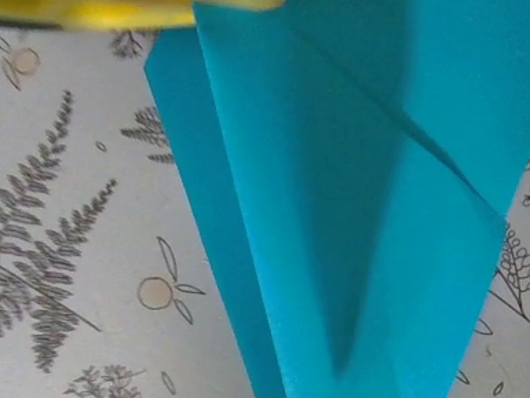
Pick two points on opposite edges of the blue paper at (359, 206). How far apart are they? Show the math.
True span ~ 7.2 cm
Endpoints: (212, 153), (496, 257)
Span in pixels = sqrt((496 - 212)**2 + (257 - 153)**2) = 302 px
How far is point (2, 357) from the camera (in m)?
0.131
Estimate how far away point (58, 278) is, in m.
0.134
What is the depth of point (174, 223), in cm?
13.3
